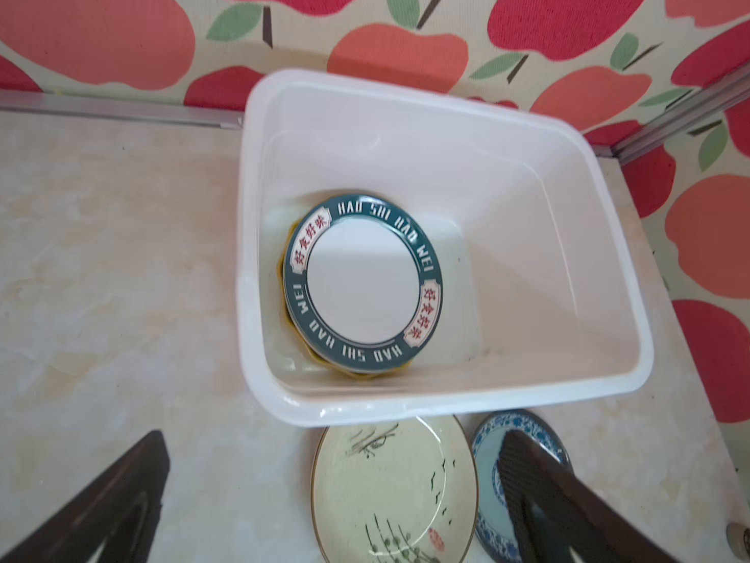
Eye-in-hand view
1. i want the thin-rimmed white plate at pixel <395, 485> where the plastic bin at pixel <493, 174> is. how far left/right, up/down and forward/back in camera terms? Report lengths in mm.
117 millimetres to the right, 307 millimetres up, 35 millimetres forward.
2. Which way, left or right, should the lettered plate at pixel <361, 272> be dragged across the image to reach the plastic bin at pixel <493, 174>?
Right.
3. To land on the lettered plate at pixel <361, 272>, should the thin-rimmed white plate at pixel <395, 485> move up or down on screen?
Up.
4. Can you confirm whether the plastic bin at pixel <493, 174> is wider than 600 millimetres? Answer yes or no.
No.
